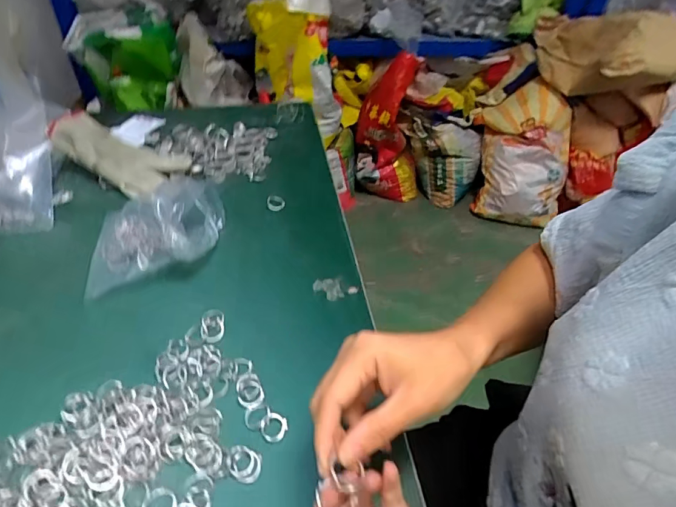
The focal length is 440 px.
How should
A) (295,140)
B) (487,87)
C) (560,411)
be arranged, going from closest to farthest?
1. (560,411)
2. (295,140)
3. (487,87)

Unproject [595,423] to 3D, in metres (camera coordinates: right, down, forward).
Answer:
(0.136, 0.090, 0.231)

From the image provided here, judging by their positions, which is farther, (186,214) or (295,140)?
(295,140)

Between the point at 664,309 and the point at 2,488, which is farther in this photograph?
the point at 2,488

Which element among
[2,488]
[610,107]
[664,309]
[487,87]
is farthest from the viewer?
[487,87]

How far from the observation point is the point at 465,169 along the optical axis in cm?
185.2

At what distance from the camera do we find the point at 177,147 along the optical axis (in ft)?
2.119

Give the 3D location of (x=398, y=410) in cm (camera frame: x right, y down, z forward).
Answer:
(3.5, 9.1, 25.4)

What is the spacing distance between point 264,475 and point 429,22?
1.859 meters

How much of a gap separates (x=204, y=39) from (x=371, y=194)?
88.3 cm

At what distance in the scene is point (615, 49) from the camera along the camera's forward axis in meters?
1.324

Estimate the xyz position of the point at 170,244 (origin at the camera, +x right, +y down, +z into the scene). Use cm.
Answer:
(-16.5, -0.9, 42.8)

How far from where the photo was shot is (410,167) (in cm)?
182.2

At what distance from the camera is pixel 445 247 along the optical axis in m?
1.725

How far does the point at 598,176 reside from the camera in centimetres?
166.8

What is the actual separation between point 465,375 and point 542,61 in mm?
1690

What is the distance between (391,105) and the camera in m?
1.608

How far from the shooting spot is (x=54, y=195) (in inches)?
21.34

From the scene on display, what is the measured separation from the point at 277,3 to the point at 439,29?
0.756 m

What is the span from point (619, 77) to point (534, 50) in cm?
43.0

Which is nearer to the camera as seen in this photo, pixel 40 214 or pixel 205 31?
pixel 40 214

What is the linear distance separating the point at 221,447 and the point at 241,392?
0.156 feet

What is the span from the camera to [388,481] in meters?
0.249
